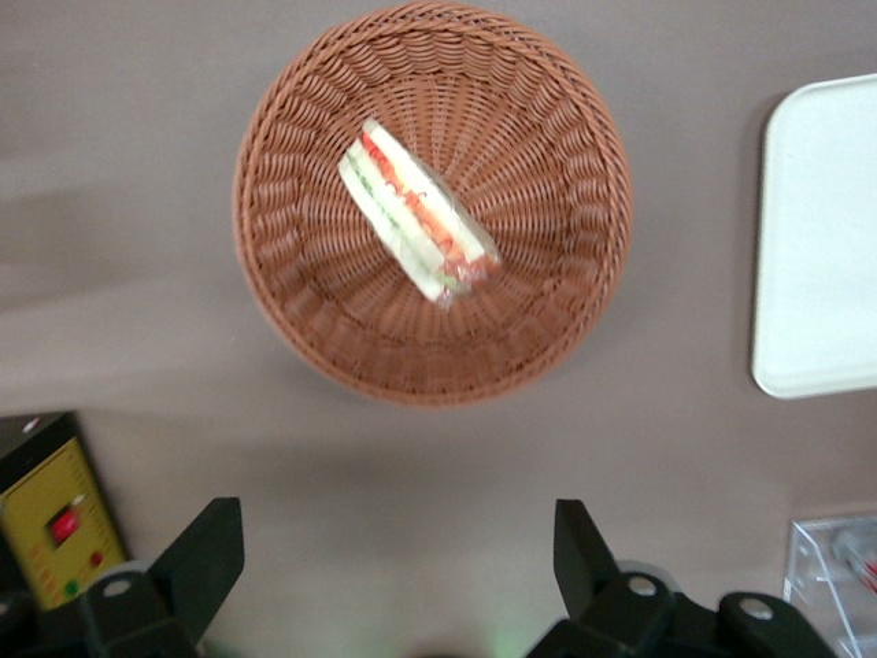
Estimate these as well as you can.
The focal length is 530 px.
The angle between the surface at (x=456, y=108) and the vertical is 87°.
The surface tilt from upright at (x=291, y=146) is 29°.
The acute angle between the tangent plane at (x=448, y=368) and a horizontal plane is 56°.
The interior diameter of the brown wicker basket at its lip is 27 cm.
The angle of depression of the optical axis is 71°.
